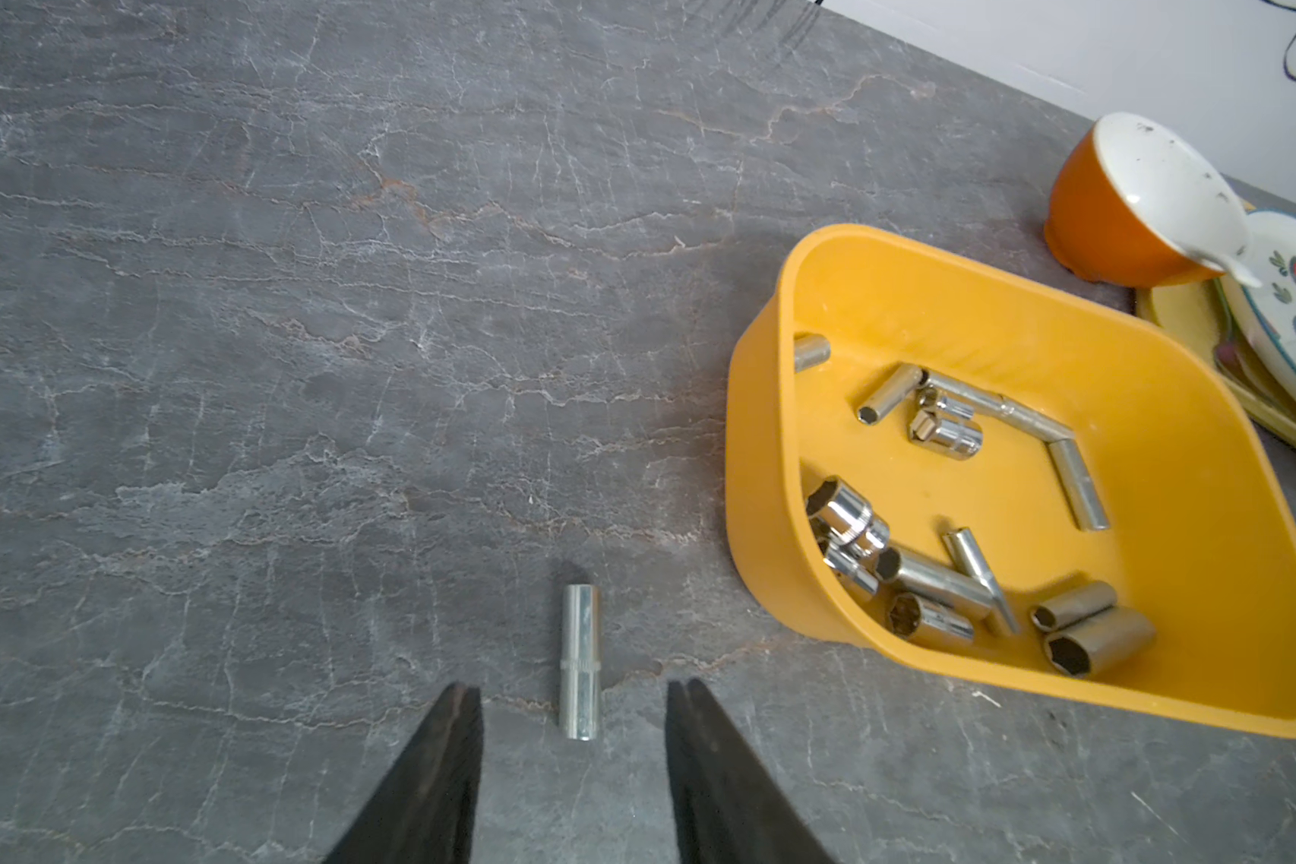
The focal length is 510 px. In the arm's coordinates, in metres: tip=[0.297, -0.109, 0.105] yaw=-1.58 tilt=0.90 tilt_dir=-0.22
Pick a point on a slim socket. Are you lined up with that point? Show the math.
Slim socket: pixel (580, 659)
Spot straight below the gripper: (500, 674)
Offset right in the image: about 0.027 m
Offset up in the image: about 0.005 m
Image right, in the arm's axes = (cos(yaw), sin(yaw)) = (cos(-1.58), sin(-1.58)) = (-0.009, -1.000)
Image up, in the arm's axes = (-sin(yaw), cos(yaw)) = (1.000, -0.009)
Move = offset right * image right + offset up * image up = 0.027 * (-0.009, -1.000) + 0.005 * (1.000, -0.009) = (0.005, -0.027) m
Goal = tip + move = (0.297, -0.109) + (0.005, -0.027) = (0.302, -0.136) m
Distance to move = sqrt(0.005^2 + (-0.027)^2) = 0.027 m
Lined up (within 0.02 m)? 0.027 >= 0.02, so no
